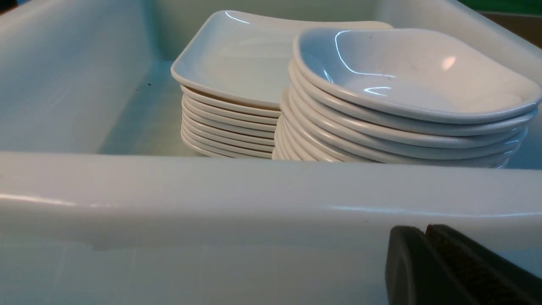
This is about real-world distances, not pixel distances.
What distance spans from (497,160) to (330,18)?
43.4 cm

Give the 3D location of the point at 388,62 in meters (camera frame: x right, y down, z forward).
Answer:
(0.080, -0.065, 0.263)

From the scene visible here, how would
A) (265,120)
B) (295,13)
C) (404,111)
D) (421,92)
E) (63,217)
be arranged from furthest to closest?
(295,13), (265,120), (421,92), (404,111), (63,217)

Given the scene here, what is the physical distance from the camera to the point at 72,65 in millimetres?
376

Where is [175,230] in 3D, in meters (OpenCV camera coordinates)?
(-0.032, 0.024, 0.126)

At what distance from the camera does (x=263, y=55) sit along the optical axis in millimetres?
446

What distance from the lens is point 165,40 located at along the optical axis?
599 millimetres

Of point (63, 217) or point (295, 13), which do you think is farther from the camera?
point (295, 13)

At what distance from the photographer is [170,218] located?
4.85 inches

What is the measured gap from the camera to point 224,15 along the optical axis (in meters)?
0.512

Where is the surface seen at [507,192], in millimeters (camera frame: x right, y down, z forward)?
(82, 12, 135)

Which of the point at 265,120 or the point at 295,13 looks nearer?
the point at 265,120

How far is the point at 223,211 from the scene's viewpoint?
0.405ft

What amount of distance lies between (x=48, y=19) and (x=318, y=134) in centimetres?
28.5

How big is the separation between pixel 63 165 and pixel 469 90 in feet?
0.688

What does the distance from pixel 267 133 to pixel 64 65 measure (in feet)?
0.676

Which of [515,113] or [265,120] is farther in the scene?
[265,120]

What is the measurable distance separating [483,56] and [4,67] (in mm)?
325

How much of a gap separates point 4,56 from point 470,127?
0.309 metres

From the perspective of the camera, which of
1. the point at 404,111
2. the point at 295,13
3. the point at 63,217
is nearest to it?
the point at 63,217

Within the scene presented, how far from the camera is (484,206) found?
12.9cm

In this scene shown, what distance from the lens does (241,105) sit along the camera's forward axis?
1.040 ft

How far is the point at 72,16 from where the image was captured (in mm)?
372
